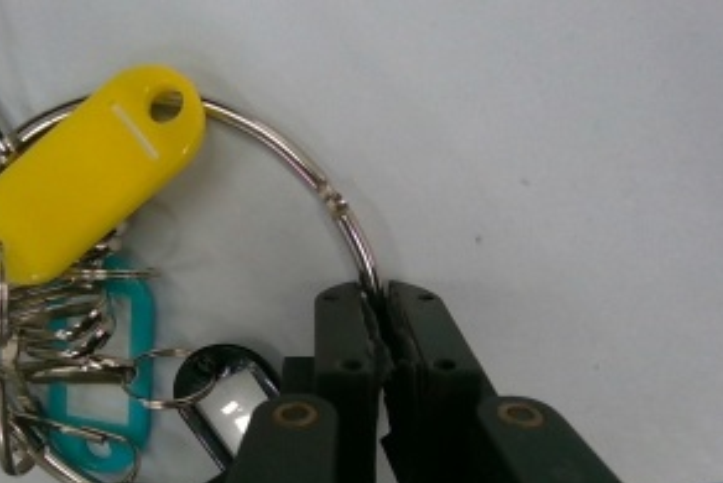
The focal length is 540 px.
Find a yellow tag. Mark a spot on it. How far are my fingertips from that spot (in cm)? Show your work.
Where the fingertips would meet: at (371, 328), depth: about 11.2 cm
Yellow tag: at (82, 174), depth: about 9.1 cm
Ahead = object depth - fingertip depth = 9.1 - 11.2 = -2.1 cm
Right of the fingertips: about -5.1 cm
Down from the fingertips: about -2.7 cm
Straight-line distance = sqrt(ahead^2 + right^2 + down^2) = sqrt((-2.1)^2 + (-5.1)^2 + (-2.7)^2) = 6.1 cm
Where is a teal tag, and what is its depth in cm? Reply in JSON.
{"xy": [139, 320], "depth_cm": 10.9}
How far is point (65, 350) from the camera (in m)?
0.106
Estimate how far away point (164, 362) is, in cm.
11.4
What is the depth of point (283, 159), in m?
0.102
